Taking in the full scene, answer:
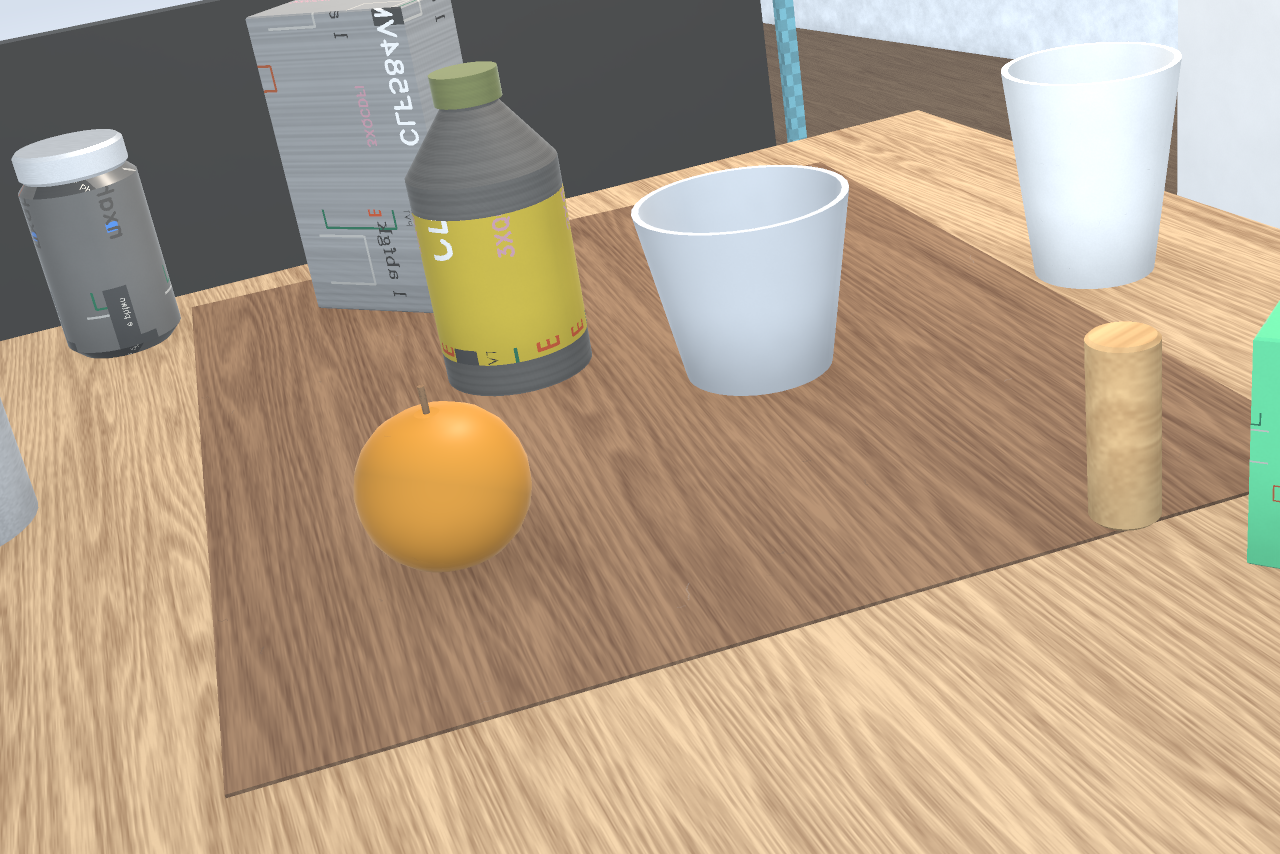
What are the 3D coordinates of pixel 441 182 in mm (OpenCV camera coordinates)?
(-84, -103, 636)

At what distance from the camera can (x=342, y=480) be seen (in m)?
0.619

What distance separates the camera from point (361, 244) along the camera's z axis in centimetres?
78.6

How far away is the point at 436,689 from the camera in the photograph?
0.471 meters

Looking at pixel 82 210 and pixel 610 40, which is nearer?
pixel 82 210

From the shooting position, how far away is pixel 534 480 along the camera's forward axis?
23.33 inches

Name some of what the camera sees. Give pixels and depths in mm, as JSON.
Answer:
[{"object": "jar", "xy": [96, 243], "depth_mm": 769}]

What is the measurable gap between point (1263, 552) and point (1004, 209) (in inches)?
14.79

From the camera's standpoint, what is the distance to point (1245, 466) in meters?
0.522

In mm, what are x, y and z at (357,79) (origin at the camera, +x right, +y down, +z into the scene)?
(-139, -170, 739)

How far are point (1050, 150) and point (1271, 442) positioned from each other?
0.250 meters

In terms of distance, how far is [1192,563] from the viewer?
47.5 centimetres

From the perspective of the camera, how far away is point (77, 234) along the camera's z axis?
76.5cm

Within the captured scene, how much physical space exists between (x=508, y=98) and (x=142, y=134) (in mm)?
276

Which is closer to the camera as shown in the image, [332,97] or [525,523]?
[525,523]

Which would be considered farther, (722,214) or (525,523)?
(722,214)

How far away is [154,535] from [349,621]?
0.129 meters

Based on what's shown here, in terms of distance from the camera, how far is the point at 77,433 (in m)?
0.711
